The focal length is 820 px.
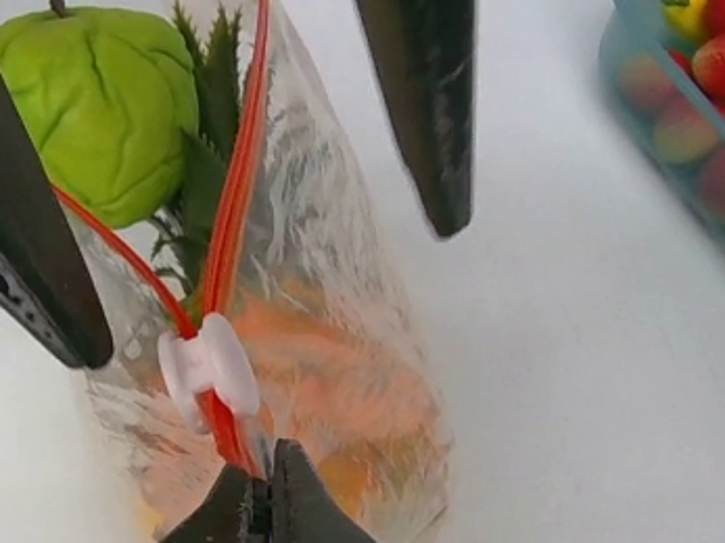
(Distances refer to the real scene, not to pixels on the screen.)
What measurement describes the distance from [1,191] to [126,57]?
15.5cm

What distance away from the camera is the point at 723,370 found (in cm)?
45.5

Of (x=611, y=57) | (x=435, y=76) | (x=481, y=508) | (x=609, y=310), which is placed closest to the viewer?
(x=435, y=76)

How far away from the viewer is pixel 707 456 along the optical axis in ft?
1.401

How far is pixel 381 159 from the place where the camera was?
479mm

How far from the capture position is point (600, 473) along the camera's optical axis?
0.410 metres

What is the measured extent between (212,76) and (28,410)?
0.637 feet

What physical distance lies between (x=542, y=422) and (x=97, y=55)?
0.280m

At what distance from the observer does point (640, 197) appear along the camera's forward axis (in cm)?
50.2

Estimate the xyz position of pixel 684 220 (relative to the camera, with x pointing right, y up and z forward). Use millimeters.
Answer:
(182, 28, 500)

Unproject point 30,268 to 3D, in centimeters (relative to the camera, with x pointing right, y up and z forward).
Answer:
(-4.3, 0.1, 10.4)

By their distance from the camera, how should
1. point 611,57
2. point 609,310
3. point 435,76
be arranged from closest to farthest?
point 435,76 → point 609,310 → point 611,57

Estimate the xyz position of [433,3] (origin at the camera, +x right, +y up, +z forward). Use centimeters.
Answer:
(0.8, 3.0, 9.7)

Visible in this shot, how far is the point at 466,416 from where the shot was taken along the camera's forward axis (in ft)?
1.348

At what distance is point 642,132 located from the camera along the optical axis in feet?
1.657

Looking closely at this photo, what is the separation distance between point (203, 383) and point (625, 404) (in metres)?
0.350

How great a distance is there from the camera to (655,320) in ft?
1.516

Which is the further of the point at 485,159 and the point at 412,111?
the point at 485,159

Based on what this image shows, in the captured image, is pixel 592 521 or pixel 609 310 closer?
pixel 592 521

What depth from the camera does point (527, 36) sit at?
0.548 meters

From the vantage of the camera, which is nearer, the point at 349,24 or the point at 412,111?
the point at 412,111

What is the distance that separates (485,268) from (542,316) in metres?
0.039

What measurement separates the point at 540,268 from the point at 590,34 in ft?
0.593
